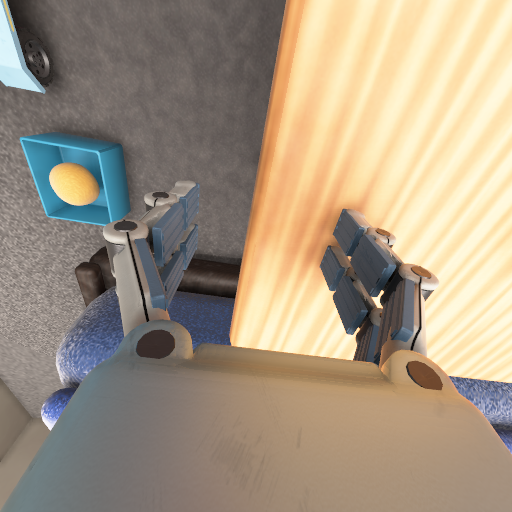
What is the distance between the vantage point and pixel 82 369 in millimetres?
605

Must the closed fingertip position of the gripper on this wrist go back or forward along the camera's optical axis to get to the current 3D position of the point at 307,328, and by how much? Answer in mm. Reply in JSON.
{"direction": "forward", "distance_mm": 69}

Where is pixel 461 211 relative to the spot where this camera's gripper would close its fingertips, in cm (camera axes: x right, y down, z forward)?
(12.7, -1.8, 0.3)

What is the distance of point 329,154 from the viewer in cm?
13.4

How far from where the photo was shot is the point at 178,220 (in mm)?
110

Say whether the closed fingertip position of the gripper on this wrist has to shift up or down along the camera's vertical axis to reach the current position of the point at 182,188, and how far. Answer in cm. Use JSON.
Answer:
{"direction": "up", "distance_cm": 2.6}

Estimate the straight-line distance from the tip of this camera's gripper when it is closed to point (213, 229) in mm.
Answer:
845

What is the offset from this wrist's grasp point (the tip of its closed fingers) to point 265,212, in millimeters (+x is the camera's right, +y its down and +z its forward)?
(0, -18, 7)

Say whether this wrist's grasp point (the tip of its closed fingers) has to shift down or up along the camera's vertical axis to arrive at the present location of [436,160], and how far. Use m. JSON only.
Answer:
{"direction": "up", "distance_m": 0.044}

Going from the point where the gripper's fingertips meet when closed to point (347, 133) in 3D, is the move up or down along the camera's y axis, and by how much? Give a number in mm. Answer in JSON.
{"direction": "up", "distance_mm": 56}

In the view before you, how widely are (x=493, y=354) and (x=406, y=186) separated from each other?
0.224m

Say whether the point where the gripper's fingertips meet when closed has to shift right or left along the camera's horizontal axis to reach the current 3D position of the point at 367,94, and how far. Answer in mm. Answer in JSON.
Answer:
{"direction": "right", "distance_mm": 50}

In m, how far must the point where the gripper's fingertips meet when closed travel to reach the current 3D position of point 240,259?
0.905

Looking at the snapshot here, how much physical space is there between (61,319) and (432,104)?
1.702 meters

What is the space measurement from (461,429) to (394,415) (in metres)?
0.013

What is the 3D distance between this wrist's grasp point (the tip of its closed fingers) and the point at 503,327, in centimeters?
24.1

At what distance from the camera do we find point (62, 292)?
1.175 m

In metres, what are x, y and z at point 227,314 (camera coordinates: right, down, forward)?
(-0.094, 0.192, 0.767)

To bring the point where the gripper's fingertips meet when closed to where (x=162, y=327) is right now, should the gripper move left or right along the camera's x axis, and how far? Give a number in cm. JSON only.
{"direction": "left", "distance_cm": 2.8}

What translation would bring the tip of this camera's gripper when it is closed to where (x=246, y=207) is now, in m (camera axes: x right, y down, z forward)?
(-0.044, -0.178, 0.764)
